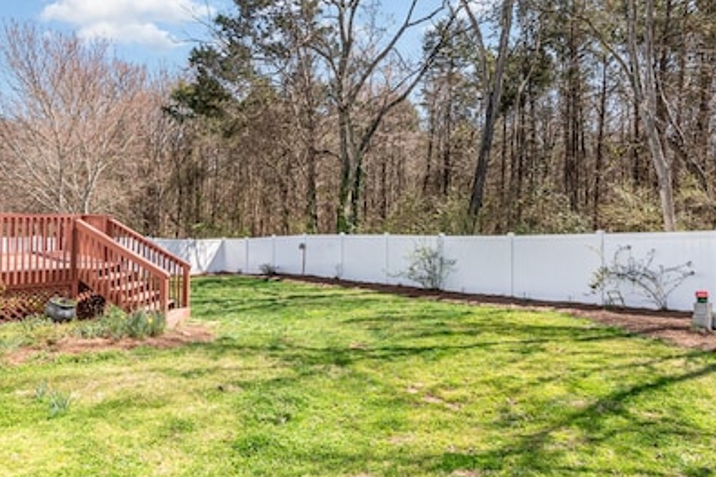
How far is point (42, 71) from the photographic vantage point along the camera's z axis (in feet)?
60.8

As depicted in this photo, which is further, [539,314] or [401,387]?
[539,314]

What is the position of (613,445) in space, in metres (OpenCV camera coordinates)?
(1.68, 1.35, 4.07)

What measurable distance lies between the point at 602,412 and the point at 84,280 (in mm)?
7413

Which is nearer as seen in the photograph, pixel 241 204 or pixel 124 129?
pixel 124 129

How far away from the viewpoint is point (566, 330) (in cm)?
783

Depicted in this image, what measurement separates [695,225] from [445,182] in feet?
37.3

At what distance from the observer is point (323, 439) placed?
4.15m

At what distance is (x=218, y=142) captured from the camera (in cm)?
2407

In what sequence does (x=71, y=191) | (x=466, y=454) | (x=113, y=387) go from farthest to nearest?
1. (x=71, y=191)
2. (x=113, y=387)
3. (x=466, y=454)

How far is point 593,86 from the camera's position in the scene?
1952 centimetres

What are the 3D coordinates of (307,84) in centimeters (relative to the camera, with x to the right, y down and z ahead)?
(-182, -549, 2059)

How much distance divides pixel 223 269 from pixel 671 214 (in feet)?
43.9

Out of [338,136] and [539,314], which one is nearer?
[539,314]

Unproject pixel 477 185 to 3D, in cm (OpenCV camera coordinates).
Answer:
(311, -140, 1552)

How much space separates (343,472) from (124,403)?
2.06 m

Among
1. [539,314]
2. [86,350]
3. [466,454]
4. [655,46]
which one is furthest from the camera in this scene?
[655,46]

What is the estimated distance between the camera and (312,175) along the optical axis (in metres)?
20.7

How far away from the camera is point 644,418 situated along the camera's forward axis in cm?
456

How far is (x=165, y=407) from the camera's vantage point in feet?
15.4

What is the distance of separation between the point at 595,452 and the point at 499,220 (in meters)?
11.7

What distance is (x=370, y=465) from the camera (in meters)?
3.77

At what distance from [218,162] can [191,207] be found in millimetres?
2361
